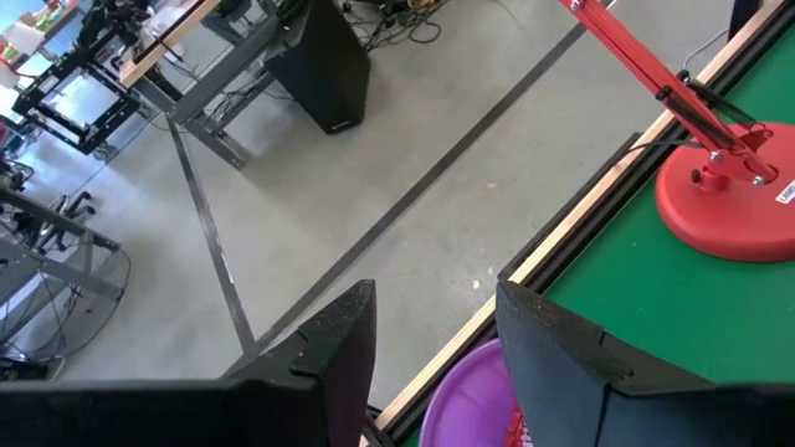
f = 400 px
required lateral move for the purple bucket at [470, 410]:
right
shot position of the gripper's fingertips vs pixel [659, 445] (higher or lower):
higher
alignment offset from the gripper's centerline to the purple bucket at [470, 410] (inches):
right by 2; down by 7
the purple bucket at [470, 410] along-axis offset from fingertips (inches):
6
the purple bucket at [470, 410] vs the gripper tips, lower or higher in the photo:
lower
